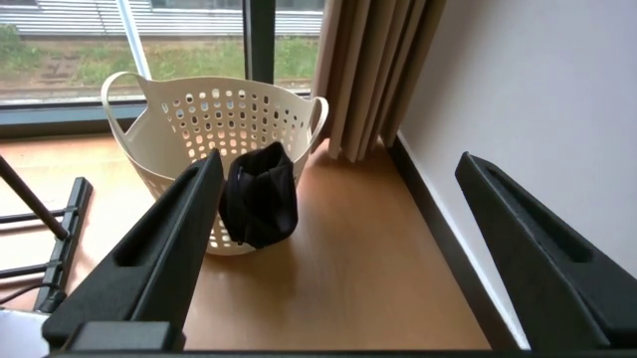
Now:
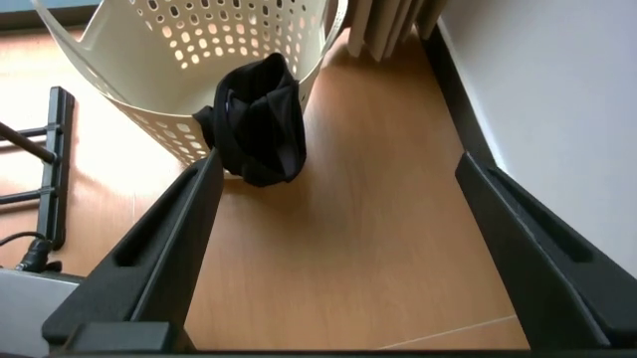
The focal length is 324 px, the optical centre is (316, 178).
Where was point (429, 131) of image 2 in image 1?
[400, 219]
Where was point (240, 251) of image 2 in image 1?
[231, 326]
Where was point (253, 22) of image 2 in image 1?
[254, 129]
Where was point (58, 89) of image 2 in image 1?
[81, 179]
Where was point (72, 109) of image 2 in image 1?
[89, 196]
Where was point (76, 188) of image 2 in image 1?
[78, 265]
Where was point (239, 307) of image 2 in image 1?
out of view
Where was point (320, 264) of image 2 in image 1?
[309, 338]
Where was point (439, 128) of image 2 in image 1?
[408, 216]
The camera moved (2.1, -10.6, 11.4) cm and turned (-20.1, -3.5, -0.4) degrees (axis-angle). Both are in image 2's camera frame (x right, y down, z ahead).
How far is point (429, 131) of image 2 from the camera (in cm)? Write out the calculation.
Match in image 1: (400, 219)
Lens distortion: small
With the camera's turn undone = (400, 219) rotated by (20.1, 3.5, 0.4) degrees = (423, 104)
Shift in y = 104 - 131 = -27 px
Pixels from centre = 104 - 178 = -74 px
Depth = (focal length · move down - pixels from centre · move ahead) / shift = (324 · (-10.6) - (-74) · 11.4) / (-27) = (-3434.4 - (-843.6)) / (-27) = -2590.8 / (-27) = 96.0 cm
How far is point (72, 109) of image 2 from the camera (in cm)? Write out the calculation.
Match in image 1: (89, 196)
Lens distortion: small
With the camera's turn undone = (89, 196) rotated by (20.1, 3.5, 0.4) degrees = (109, 79)
Shift in x = 109 - 72 = 37 px
Pixels from centre = 109 - 316 = -207 px
Depth = (focal length · move right - pixels from centre · move ahead) / shift = (324 · 2.1 - (-207) · 11.4) / 37 = (680.4 - (-2359.8)) / 37 = 3040.2 / 37 = 82.2 cm
